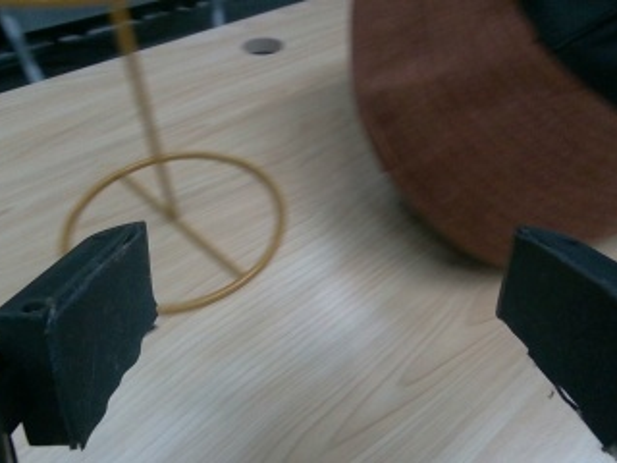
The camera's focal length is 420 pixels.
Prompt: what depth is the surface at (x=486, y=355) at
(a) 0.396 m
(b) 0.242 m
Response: b

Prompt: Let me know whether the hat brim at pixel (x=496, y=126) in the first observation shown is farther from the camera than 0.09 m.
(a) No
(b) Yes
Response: b

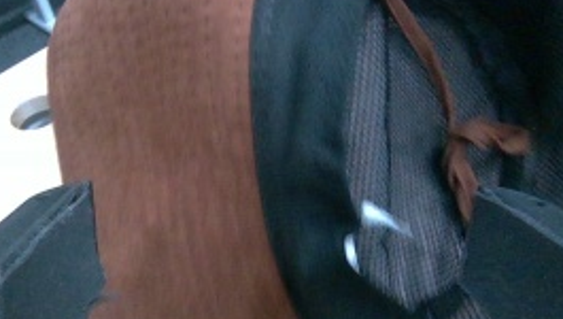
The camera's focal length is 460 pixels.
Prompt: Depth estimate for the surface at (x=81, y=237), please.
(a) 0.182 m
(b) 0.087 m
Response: b

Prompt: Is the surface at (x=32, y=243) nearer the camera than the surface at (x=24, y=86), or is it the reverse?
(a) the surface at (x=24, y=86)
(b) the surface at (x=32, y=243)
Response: b

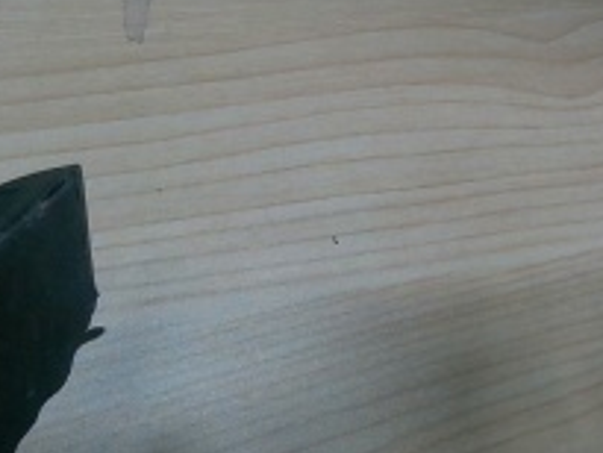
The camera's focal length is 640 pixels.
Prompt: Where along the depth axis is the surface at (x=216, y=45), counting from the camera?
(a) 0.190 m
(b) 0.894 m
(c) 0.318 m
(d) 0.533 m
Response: a

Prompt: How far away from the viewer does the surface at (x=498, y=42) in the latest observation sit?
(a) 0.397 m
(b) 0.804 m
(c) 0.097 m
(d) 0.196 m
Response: d

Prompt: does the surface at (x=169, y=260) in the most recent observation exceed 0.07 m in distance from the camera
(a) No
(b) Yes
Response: b

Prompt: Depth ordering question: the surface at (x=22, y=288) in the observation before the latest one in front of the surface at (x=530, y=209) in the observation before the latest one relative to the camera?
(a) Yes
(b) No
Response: a

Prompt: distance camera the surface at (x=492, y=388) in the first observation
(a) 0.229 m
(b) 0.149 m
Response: a

